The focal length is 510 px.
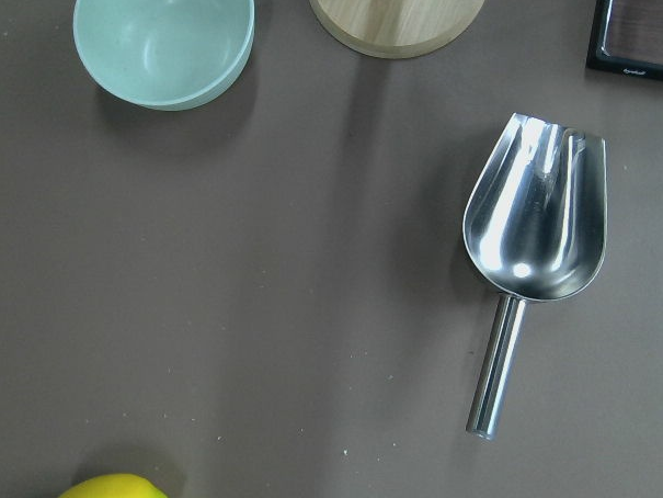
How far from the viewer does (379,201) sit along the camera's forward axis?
399 millimetres

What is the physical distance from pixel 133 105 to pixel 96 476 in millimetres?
297

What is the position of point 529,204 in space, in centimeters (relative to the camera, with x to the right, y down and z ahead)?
(14.5, -3.3, 37.1)

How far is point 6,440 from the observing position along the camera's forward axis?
1.311ft

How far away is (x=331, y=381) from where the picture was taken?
38.7 cm

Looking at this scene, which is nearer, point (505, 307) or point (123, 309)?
point (505, 307)

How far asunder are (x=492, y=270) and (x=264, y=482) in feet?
0.759

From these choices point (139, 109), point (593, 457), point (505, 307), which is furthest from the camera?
point (139, 109)

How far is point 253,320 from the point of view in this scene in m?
0.396

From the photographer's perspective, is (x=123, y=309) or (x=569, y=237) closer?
(x=569, y=237)

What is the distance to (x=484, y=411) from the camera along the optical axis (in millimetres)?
323

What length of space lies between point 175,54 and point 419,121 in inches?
8.13

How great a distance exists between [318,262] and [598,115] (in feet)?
0.810

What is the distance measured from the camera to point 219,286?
401mm

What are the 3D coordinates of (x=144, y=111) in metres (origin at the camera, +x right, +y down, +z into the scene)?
(-0.155, -0.114, 0.421)

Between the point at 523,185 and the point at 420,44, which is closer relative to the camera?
the point at 523,185

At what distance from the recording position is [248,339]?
0.395 metres

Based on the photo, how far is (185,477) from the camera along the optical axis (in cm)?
38.7

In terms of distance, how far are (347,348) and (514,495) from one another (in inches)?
6.33

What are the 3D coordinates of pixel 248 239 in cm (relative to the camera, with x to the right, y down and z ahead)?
(-6.6, -0.7, 40.3)

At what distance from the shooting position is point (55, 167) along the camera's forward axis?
421mm

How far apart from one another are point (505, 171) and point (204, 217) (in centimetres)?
23.4

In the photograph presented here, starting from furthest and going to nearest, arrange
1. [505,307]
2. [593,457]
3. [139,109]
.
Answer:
[139,109]
[593,457]
[505,307]
